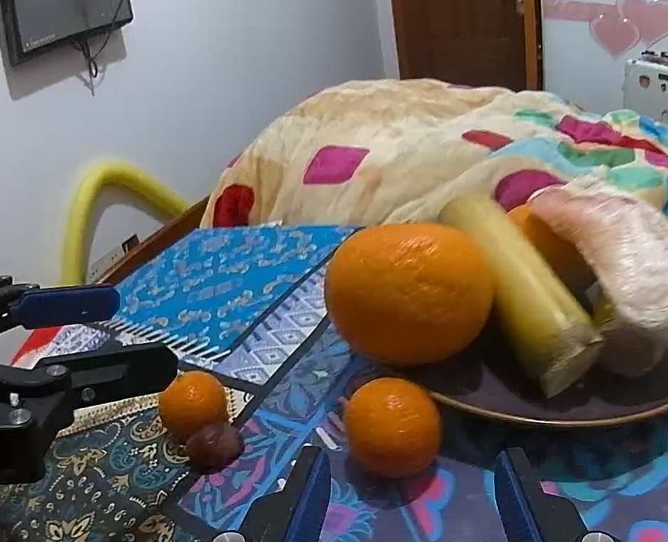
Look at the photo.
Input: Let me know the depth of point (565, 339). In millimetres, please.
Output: 141
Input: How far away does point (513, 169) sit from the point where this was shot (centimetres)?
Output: 44.5
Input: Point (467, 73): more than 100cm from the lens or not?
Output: yes
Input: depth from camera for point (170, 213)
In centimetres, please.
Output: 144.4
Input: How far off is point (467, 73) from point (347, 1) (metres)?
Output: 0.839
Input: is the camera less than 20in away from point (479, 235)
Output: yes
